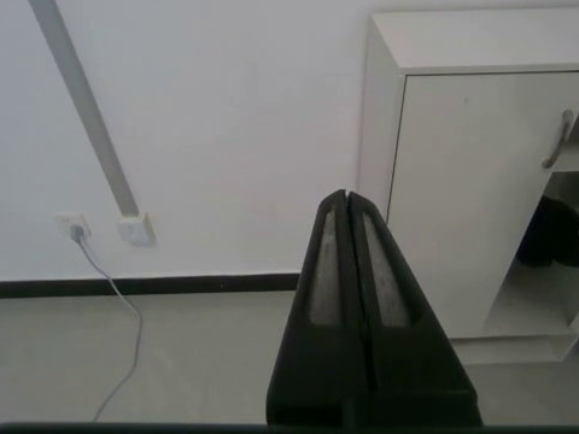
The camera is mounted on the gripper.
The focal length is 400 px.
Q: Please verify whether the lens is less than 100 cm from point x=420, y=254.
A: yes
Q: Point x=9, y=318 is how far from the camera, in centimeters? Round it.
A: 134 cm
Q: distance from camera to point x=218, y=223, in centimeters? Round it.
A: 118 cm
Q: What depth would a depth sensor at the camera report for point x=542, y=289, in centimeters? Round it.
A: 111 cm
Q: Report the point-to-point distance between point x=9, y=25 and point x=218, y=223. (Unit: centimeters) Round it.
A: 64 cm
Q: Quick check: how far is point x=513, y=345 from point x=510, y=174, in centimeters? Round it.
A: 72 cm
